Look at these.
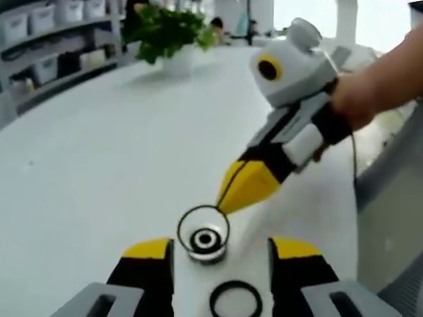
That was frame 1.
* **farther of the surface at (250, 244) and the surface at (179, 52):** the surface at (179, 52)
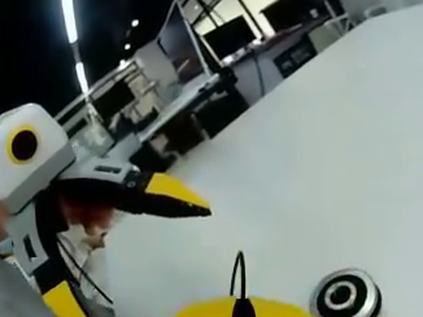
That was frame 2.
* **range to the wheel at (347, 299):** 0.125 m
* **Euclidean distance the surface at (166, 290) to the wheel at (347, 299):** 0.200 m
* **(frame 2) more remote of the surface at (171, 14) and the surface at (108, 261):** the surface at (171, 14)
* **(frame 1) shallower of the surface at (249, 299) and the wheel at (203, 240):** the surface at (249, 299)
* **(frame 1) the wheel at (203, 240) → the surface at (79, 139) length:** 0.378 m
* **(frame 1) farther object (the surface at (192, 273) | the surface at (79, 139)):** the surface at (79, 139)
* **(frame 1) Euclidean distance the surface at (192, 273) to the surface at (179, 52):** 0.742 m
